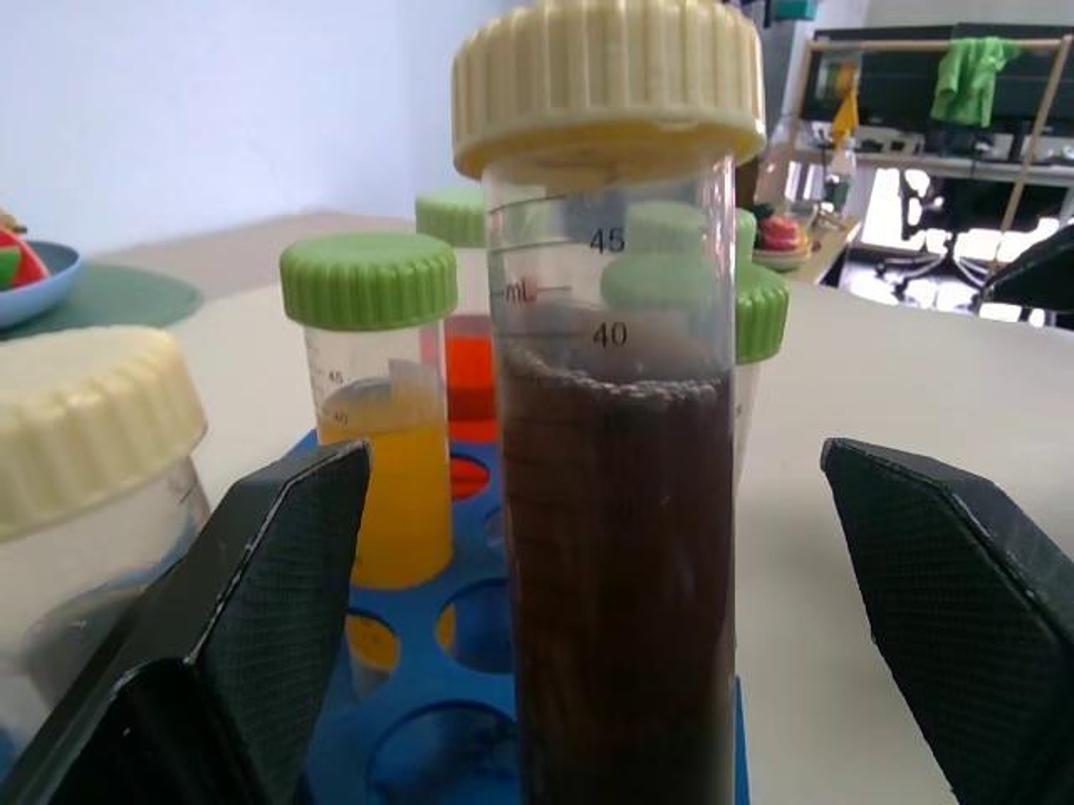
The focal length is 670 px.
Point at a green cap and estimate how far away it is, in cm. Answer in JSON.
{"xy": [363, 280], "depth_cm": 11.9}
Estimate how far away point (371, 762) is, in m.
0.109
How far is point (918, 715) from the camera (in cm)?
7.7
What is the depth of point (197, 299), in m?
0.471
